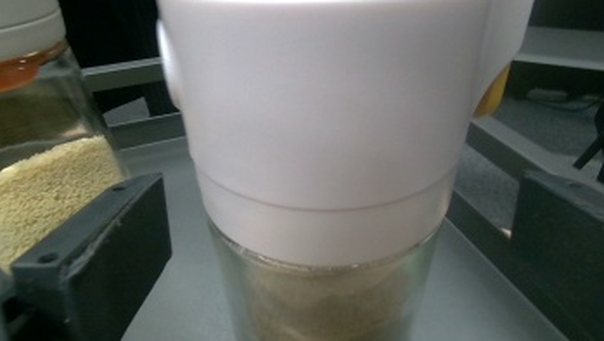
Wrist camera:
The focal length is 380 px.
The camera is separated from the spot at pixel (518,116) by 81.5 inches.
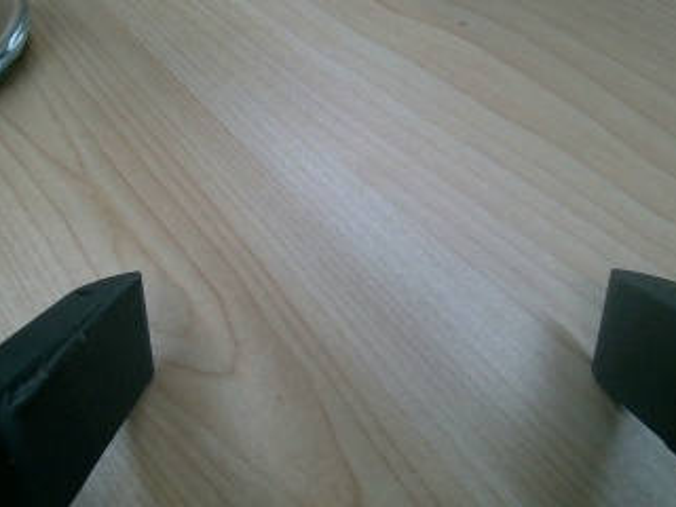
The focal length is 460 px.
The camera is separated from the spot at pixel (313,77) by 6.9 inches.
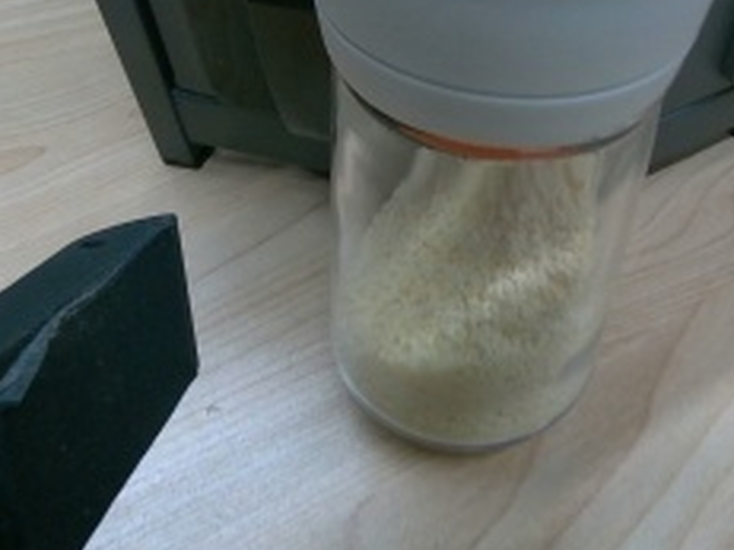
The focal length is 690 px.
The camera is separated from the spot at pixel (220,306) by 6.7 inches.
